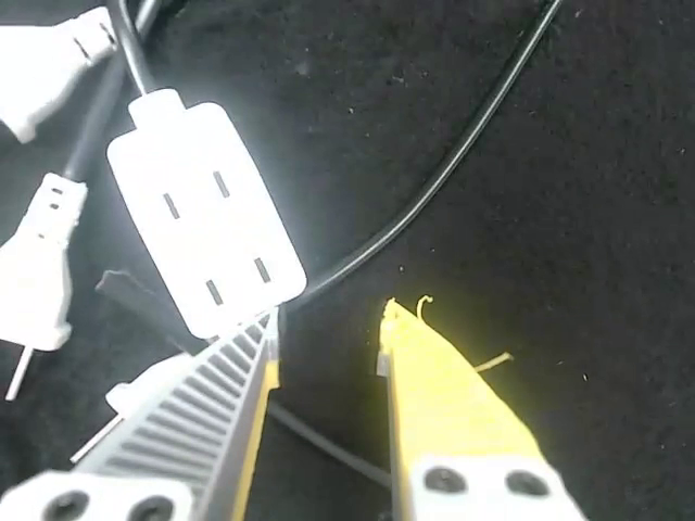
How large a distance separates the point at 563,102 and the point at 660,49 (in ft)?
0.13

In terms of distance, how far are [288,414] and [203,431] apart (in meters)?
0.05

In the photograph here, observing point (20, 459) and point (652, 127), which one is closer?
point (20, 459)

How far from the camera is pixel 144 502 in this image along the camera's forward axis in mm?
66

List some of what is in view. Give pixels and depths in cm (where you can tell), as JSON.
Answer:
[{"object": "black cable", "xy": [445, 175]}, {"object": "white outlet strip", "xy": [207, 232], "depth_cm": 11.0}]

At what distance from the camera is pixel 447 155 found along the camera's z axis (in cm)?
14.2

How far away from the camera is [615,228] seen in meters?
0.16

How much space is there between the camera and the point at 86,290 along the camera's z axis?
0.12 m

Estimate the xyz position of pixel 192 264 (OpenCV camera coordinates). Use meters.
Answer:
(-0.032, 0.003, 0.110)

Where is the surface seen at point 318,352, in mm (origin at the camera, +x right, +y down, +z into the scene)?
(-5, 28, 138)

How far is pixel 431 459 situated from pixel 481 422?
13 millimetres

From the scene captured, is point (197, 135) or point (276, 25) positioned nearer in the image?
point (197, 135)

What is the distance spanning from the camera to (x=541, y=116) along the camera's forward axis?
0.15 meters

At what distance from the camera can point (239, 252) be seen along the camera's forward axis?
0.366ft

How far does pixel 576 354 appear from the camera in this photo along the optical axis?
155 millimetres

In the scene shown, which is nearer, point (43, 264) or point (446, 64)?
point (43, 264)

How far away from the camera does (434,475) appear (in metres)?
0.08

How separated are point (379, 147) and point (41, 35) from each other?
8.7cm
